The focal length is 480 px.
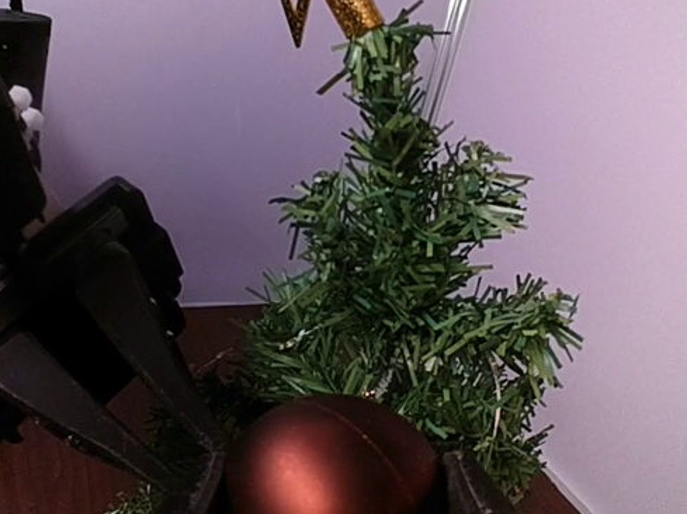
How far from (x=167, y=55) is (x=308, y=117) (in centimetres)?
25.4

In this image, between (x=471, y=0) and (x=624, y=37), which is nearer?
(x=624, y=37)

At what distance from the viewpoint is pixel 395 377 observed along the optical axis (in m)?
0.160

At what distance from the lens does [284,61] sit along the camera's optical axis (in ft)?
2.266

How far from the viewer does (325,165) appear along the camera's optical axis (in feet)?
2.702

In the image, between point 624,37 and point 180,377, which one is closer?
point 180,377

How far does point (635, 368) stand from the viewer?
53.9 centimetres

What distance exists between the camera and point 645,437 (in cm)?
51.6

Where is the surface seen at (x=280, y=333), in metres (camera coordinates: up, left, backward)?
(-0.031, 0.026, -0.192)

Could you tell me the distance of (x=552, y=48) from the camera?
0.633 m

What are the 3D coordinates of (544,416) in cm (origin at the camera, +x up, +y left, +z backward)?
(-24.6, -30.7, -65.9)

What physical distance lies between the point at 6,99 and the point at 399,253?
0.117m

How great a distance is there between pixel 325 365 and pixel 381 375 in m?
0.029

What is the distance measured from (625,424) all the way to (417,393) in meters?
0.562

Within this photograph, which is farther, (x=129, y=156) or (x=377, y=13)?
(x=129, y=156)

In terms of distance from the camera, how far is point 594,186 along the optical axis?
23.35 inches

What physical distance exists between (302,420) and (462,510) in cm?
3.4

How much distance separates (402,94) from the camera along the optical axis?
0.124 metres

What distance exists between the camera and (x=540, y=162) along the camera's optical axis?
0.671 meters

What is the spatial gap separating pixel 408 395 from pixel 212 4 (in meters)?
0.631

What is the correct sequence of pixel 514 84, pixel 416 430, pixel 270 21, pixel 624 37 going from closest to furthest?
1. pixel 416 430
2. pixel 624 37
3. pixel 270 21
4. pixel 514 84

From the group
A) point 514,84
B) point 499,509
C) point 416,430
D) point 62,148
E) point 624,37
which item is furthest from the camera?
point 514,84

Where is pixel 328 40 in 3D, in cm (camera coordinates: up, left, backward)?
(34.5, 2.3, -70.6)
